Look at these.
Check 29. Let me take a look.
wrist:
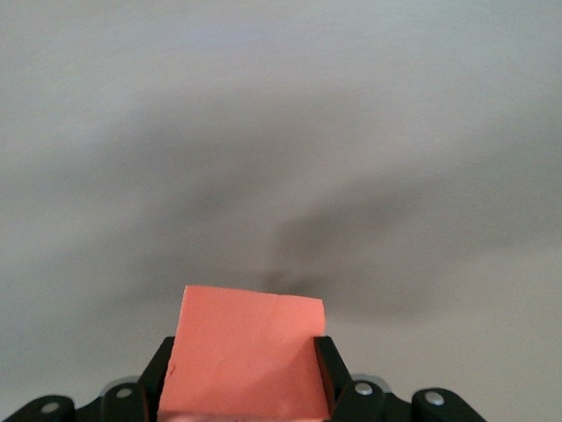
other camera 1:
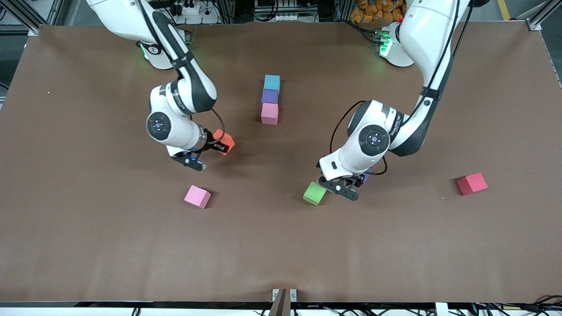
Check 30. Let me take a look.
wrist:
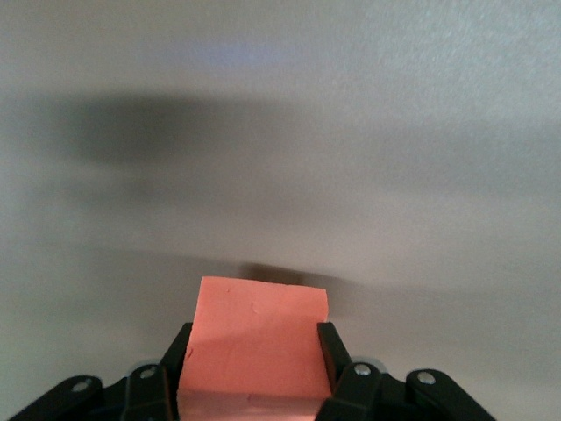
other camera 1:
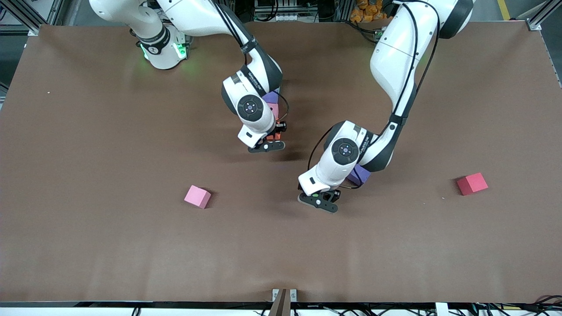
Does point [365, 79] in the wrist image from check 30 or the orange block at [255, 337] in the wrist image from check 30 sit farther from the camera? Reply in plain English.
From the camera's viewpoint, the farther of point [365, 79] in the wrist image from check 30 and the orange block at [255, 337] in the wrist image from check 30 is point [365, 79] in the wrist image from check 30.
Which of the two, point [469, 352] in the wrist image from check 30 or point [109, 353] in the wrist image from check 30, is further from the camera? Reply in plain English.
Of the pair point [469, 352] in the wrist image from check 30 and point [109, 353] in the wrist image from check 30, the one farther out is point [109, 353] in the wrist image from check 30.
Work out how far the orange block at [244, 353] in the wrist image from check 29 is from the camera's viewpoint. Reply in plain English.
The z-distance from the camera to the orange block at [244, 353] in the wrist image from check 29 is 13 cm.
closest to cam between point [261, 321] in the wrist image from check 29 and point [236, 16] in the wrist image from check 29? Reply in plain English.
Of point [236, 16] in the wrist image from check 29 and point [261, 321] in the wrist image from check 29, the one nearer the lens is point [261, 321] in the wrist image from check 29.
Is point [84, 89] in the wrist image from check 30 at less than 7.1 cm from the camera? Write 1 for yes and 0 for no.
0
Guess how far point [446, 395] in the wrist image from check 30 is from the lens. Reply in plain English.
Point [446, 395] in the wrist image from check 30 is at a depth of 10 cm.
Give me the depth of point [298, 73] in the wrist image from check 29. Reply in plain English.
Relative to the camera, point [298, 73] in the wrist image from check 29 sits at a depth of 18 cm.
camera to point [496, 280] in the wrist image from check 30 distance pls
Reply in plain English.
The depth at point [496, 280] in the wrist image from check 30 is 18 cm.
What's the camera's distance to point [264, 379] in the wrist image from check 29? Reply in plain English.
By my estimate, point [264, 379] in the wrist image from check 29 is 12 cm from the camera.
